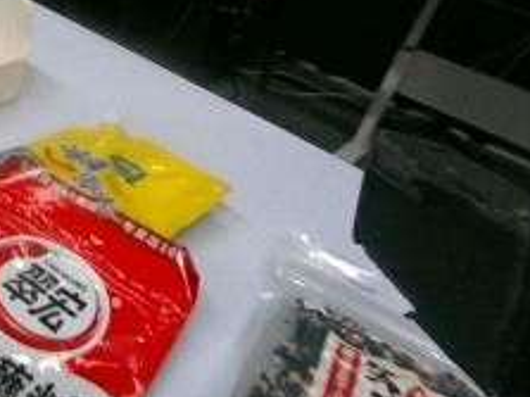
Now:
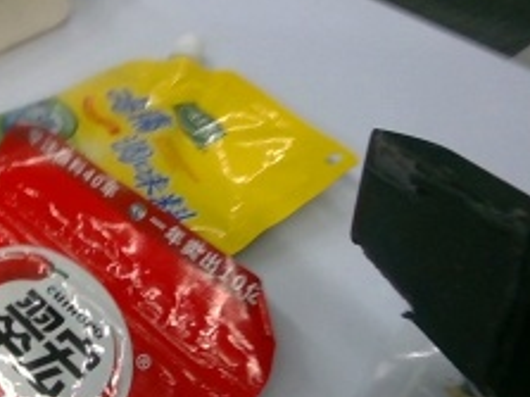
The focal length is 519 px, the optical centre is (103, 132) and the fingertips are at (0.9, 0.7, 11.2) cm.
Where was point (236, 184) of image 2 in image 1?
[157, 204]
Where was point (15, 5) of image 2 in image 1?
out of view
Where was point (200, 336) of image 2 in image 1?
[153, 285]
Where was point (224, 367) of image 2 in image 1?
[171, 302]
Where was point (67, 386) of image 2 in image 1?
[66, 322]
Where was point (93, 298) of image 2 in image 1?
[77, 267]
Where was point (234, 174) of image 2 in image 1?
[155, 198]
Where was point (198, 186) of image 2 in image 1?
[132, 205]
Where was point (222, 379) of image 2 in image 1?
[170, 309]
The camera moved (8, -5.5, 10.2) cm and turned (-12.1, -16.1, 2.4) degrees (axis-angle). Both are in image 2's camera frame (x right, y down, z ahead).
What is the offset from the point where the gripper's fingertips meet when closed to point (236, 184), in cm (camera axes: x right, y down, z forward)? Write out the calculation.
Same point in image 1: (157, 204)
Lens distortion: small
Corrected for the turn = (157, 204) rotated by (12.1, 16.1, -2.4) degrees = (314, 89)
Disparity in y = 89 − 184 = -95 px
Pixels from centre = 89 − 132 = -43 px
Depth = (focal length × move down − pixels from centre × move ahead) ÷ disparity = (519 × (-5.5) − (-43) × 10.2) ÷ (-95) = (-2854.5 − (-438.6)) ÷ (-95) = -2415.9 ÷ (-95) = 25.4 cm
Right of the camera = (x − centre x) × depth ÷ focal length = (236 − 103) × 25.4 ÷ 519 = 6.5 cm
Down from the camera = (y − centre y) × depth ÷ focal length = (184 − 132) × 25.4 ÷ 519 = 2.5 cm
Offset = (right, down, depth) − fingertips = (6.5, 2.5, 25.4) − (0.9, 0.7, 11.2) = (5.6, 1.8, 14.2) cm
If I closed now, would that point be between the fingertips? no
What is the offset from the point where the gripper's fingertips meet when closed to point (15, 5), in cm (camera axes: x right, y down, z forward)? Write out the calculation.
Same point in image 1: out of view, so can't triangulate
Depth ≈ 33.9 cm
Right of the camera = (x − centre x) × depth ÷ focal length = (15 − 103) × 33.9 ÷ 519 = -5.7 cm
Down from the camera = (y − centre y) × depth ÷ focal length = (5 − 132) × 33.9 ÷ 519 = -8.3 cm
Offset = (right, down, depth) − fingertips = (-5.7, -8.3, 33.9) − (0.9, 0.7, 11.2) = (-6.6, -9.0, 22.7) cm
If I closed now, would that point be between the fingertips? no
